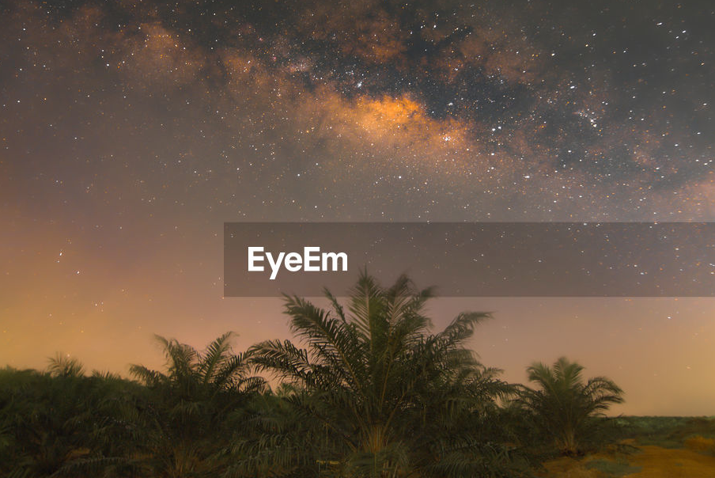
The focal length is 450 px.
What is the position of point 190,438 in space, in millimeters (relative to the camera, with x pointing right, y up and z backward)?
(-4702, -5775, -12587)

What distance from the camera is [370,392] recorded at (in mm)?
9417

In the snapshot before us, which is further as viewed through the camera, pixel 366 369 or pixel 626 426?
pixel 626 426

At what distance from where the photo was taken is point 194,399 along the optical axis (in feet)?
42.2

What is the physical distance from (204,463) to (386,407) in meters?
6.82

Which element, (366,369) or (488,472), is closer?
(488,472)

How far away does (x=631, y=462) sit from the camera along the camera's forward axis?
18441 mm

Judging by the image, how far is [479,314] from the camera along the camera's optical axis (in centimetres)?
988

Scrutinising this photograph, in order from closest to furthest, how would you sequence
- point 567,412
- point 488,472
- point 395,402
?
point 488,472
point 395,402
point 567,412

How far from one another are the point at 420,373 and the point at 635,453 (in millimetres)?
19781

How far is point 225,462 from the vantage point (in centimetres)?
1173

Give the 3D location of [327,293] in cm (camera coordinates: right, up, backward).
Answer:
(-65, -133, -1014)

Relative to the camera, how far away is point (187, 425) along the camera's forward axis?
12472 mm

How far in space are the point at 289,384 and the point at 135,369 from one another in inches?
231

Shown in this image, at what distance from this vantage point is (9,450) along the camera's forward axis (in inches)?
478

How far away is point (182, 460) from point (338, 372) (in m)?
6.24

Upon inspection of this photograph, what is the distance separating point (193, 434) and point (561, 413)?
16.5 m

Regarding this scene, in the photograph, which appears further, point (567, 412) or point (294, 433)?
point (567, 412)

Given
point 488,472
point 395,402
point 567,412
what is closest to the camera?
point 488,472

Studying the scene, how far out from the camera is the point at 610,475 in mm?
14798

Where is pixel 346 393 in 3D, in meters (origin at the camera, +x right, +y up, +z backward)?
(-0.22, -3.38, -9.36)

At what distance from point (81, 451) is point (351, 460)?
52.0 ft

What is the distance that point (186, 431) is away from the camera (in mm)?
12471
